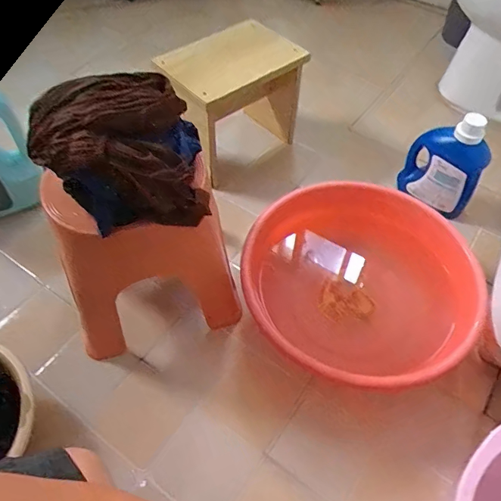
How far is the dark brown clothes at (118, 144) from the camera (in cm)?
66.3
